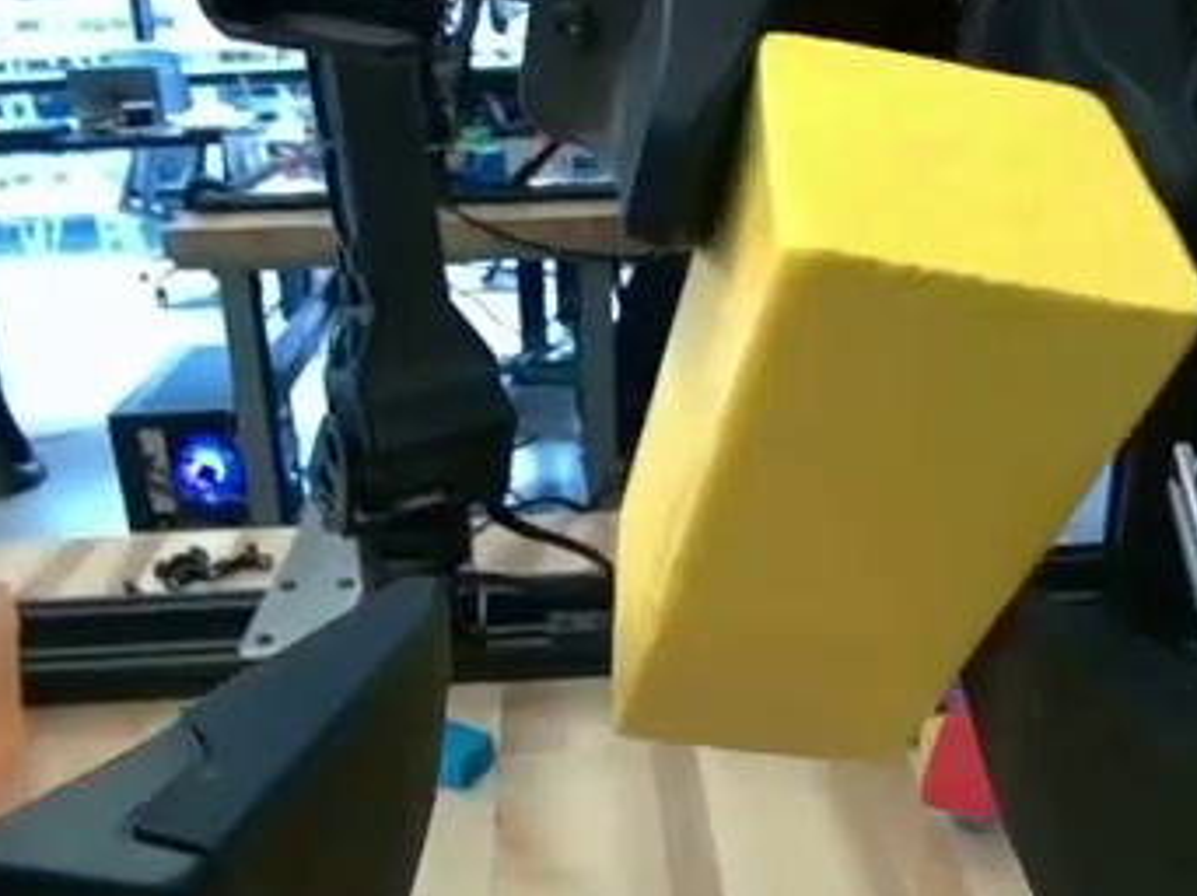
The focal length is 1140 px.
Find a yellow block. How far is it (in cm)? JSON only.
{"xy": [943, 295], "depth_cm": 7.5}
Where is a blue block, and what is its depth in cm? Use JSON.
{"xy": [470, 750], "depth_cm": 48.0}
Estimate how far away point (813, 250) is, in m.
0.07
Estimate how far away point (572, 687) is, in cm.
54.2
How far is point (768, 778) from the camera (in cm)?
47.5
